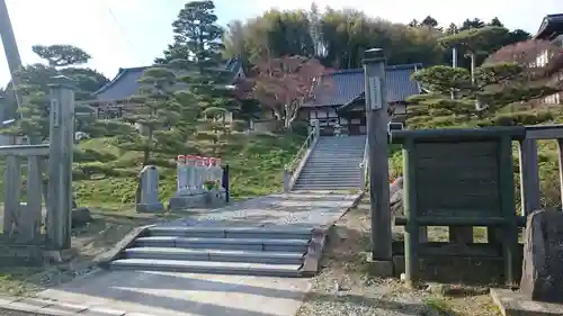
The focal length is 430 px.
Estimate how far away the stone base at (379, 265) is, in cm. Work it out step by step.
Opposite edges: (366, 265), (393, 265)
Actual span ≈ 30.0 cm
Span in pixels = 393 - 366 = 27 px
Distance from the camera = focal length * actual span / span in pixels = 430 * 30.0 / 27 = 477.8 cm
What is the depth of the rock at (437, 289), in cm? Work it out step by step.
Opposite edges: (426, 287), (449, 290)
Actual span ≈ 22.7 cm
Span in pixels = sqrt((449 - 426)^2 + (290 - 287)^2) = 23 px
Distance from the camera = focal length * actual span / span in pixels = 430 * 22.7 / 23 = 424.4 cm
